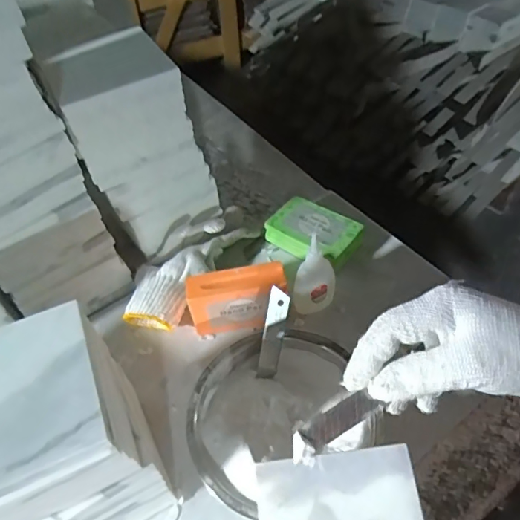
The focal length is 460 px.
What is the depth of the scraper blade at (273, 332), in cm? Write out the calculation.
Edges: (281, 290), (265, 378)
Real size ~ 7.7 cm
Size in pixels = sqrt((281 - 265)**2 + (378 - 290)**2) = 89 px
Depth = focal length * real size / size in pixels = 460 * 7.7 / 89 = 39.8 cm
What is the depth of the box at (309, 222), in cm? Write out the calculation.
Edges: (269, 218), (348, 253)
Real size ~ 9.8 cm
Size in pixels = sqrt((348 - 269)**2 + (253 - 218)**2) = 86 px
Depth = focal length * real size / size in pixels = 460 * 9.8 / 86 = 52.4 cm
